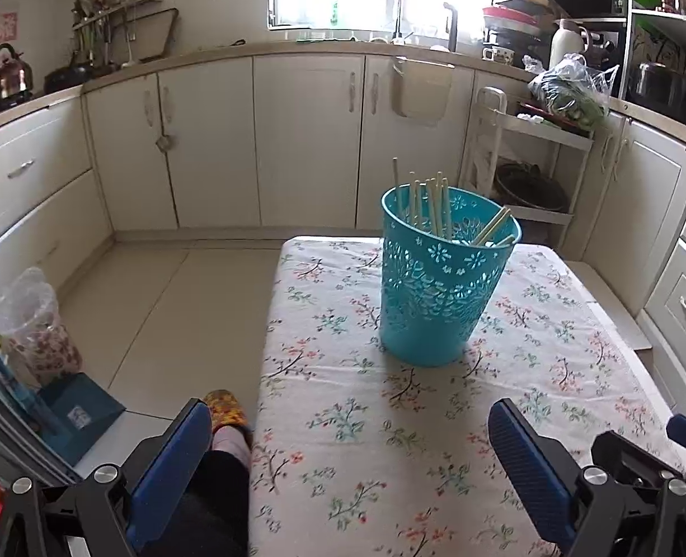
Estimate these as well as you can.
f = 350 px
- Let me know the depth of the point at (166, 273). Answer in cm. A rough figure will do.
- 120 centimetres or so.
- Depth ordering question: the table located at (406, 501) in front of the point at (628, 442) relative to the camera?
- no
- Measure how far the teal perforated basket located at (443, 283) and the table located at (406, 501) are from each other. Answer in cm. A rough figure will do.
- I get 18 centimetres.
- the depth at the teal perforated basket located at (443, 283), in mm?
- It's 279 millimetres away.
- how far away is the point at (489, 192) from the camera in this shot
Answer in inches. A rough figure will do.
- Looks like 40 inches.
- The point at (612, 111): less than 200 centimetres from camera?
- yes
